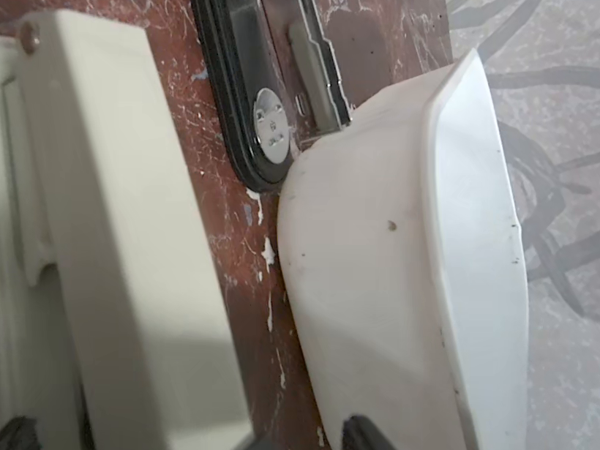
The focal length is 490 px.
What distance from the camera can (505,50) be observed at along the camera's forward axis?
0.76m

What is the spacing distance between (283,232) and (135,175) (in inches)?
4.72

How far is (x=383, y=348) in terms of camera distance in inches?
7.51

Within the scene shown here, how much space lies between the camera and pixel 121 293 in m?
0.08

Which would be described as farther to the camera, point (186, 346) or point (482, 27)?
point (482, 27)

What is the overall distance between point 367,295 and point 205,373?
0.345ft

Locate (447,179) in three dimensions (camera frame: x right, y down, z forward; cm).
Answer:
(10.2, -3.3, 39.2)

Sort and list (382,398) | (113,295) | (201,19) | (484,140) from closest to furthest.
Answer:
(113,295) < (201,19) < (382,398) < (484,140)

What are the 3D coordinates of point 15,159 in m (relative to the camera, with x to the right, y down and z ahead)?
(-0.056, -0.012, 0.088)

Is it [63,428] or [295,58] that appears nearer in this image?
[63,428]

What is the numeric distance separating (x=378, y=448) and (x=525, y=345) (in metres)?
0.27

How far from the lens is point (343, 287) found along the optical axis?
0.19m

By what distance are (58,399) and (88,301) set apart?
0.071 feet

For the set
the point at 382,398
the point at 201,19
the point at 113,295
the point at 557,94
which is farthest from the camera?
the point at 557,94

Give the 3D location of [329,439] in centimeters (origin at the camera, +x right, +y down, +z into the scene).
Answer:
(1.0, 8.5, 23.1)

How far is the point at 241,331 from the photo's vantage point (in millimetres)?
184

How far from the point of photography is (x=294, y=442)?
0.21 meters

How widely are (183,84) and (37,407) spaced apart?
11.0 cm

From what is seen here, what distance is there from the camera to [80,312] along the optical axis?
3.29 inches

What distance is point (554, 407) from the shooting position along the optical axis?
0.70m

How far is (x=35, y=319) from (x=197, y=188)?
83 mm

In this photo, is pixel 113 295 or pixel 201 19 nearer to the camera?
pixel 113 295

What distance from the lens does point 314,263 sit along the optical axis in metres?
0.20
